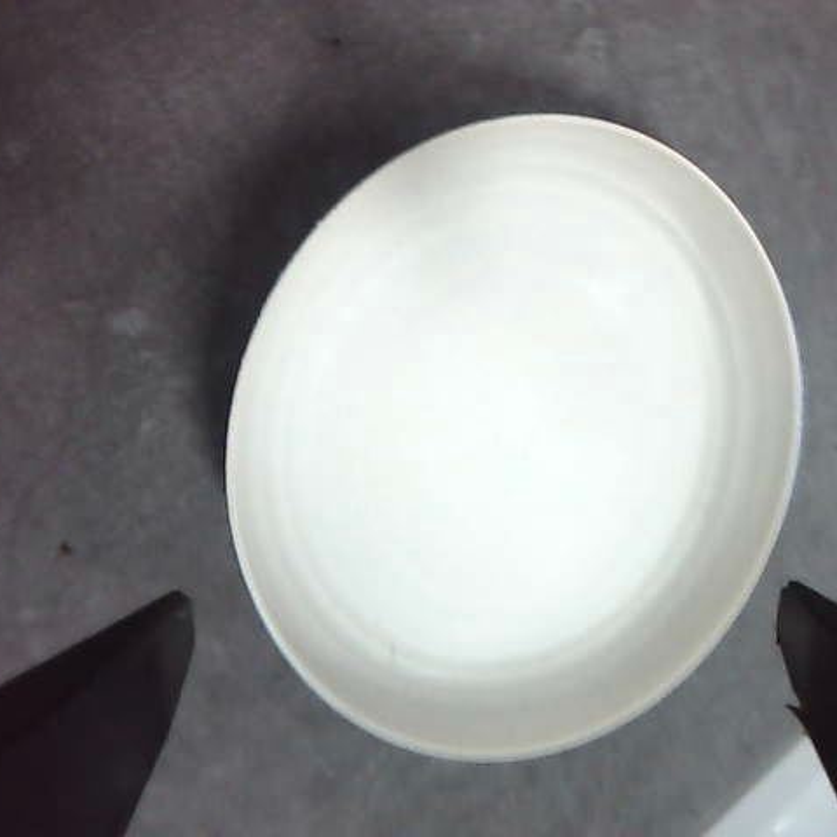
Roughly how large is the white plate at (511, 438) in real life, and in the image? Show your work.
Real size ≈ 20.5 cm
Opposite edges: (423, 752), (603, 123)
Size in pixels = √((603 − 423)² + (752 − 123)²) = 654 px
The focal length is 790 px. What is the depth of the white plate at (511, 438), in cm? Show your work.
Depth = focal length × real size ÷ size in pixels = 790 × 20.5 ÷ 654 = 24.8 cm
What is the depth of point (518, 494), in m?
0.28
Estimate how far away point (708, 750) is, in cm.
34.0
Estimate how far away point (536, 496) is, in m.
0.28
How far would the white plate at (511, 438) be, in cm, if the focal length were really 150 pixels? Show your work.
Depth = focal length × real size ÷ size in pixels = 150 × 20.5 ÷ 654 = 4.7 cm
